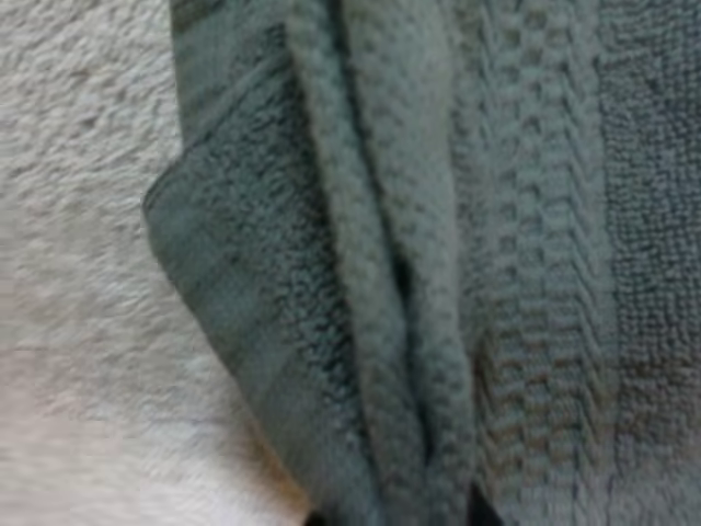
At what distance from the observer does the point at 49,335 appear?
157 millimetres

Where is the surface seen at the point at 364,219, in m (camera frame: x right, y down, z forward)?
(0.000, -0.009, 0.104)

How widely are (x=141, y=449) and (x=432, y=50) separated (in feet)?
0.382

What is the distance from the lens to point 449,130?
0.112 meters

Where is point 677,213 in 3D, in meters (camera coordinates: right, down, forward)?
(0.057, -0.011, 0.123)

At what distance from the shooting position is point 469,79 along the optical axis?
115 mm

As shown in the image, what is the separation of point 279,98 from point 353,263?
29mm

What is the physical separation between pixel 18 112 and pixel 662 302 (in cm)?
13.7

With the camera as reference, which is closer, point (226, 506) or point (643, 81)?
point (643, 81)

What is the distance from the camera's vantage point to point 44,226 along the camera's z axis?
0.492 ft

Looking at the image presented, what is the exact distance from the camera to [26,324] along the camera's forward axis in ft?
0.512

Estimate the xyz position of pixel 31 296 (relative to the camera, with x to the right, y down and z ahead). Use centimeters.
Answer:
(-7.6, 0.5, 15.4)

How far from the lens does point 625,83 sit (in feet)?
0.394

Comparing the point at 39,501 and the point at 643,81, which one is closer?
the point at 643,81

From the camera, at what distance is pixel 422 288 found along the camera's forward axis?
0.343 ft

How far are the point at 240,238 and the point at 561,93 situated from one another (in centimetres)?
6.1

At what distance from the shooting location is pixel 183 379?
0.159m

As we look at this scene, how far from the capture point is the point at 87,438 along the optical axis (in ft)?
0.536

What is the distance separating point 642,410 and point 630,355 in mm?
11

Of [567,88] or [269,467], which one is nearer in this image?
[567,88]

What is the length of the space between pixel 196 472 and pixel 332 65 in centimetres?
10.8
